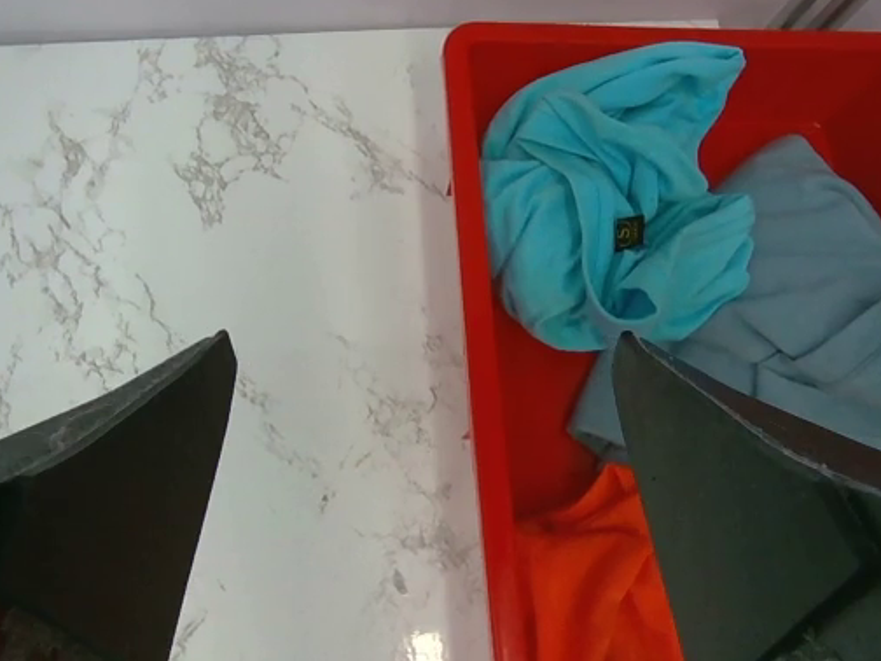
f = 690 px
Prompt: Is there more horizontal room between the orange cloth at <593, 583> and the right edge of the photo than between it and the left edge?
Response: No.

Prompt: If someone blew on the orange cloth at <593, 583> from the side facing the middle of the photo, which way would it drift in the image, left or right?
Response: Right.

